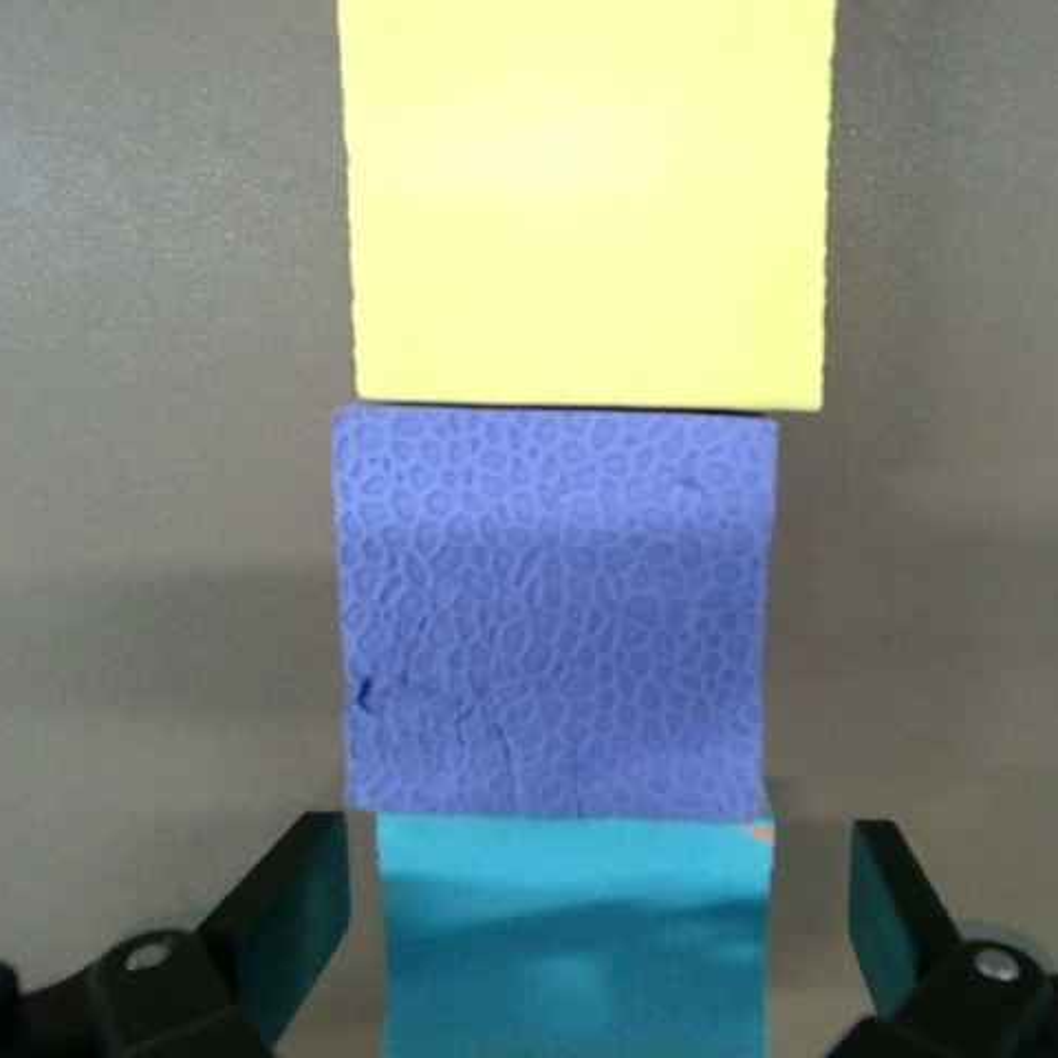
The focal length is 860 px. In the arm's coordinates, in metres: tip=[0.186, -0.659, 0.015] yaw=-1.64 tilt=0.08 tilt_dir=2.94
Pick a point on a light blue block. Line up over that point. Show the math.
Light blue block: at (547, 937)
Where the gripper would land: (601, 861)
Gap right in the image ~ -0.006 m
Gap up in the image ~ 0.006 m, after correcting for the viewing angle (in raw pixels, the point is below the landing spot)
Image right, in the arm's axes = (cos(yaw), sin(yaw)) = (cos(-1.64), sin(-1.64)) = (-0.069, -0.998)
Image up, in the arm's axes = (-sin(yaw), cos(yaw)) = (0.998, -0.069)
Move = gap right * image right + gap up * image up = -0.006 * (-0.069, -0.998) + 0.006 * (0.998, -0.069) = (0.006, 0.006) m
Goal = tip + move = (0.186, -0.659) + (0.006, 0.006) = (0.192, -0.653) m
Distance to move = sqrt(0.006**2 + 0.006**2) = 0.008 m
Lined up already (within 0.02 m)? 0.008 < 0.02, so yes
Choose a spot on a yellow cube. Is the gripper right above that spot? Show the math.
Yellow cube: at (587, 177)
Where the gripper would land: (601, 861)
Gap right in the image ~ 0.004 m
Gap up in the image ~ 0.118 m
Image right, in the arm's axes = (cos(yaw), sin(yaw)) = (cos(-1.64), sin(-1.64)) = (-0.069, -0.998)
Image up, in the arm's axes = (-sin(yaw), cos(yaw)) = (0.998, -0.069)
Move = gap right * image right + gap up * image up = 0.004 * (-0.069, -0.998) + 0.118 * (0.998, -0.069) = (0.117, -0.012) m
Goal = tip + move = (0.186, -0.659) + (0.117, -0.012) = (0.303, -0.671) m
Distance to move = sqrt(0.117**2 + (-0.012)**2) = 0.118 m
Lined up (within 0.02 m)? 0.118 >= 0.02, so no
